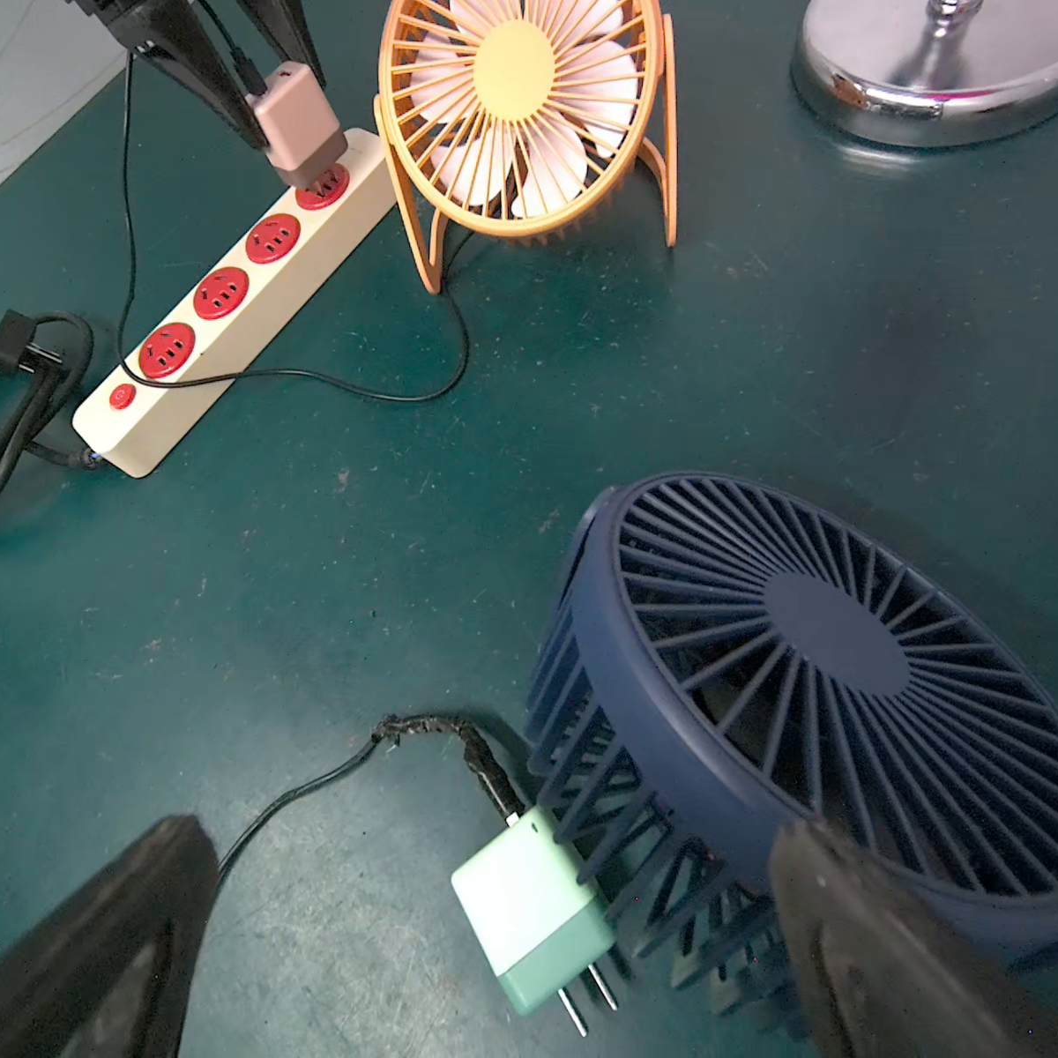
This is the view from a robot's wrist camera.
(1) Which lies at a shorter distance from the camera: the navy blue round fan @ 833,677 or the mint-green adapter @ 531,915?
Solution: That would be the navy blue round fan.
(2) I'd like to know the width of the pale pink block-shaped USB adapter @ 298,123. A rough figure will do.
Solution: Around 4 centimeters across.
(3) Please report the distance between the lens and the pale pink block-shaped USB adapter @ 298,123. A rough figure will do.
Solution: Approximately 32 centimeters.
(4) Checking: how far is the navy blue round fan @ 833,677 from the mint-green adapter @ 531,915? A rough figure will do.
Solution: Just about 13 centimeters.
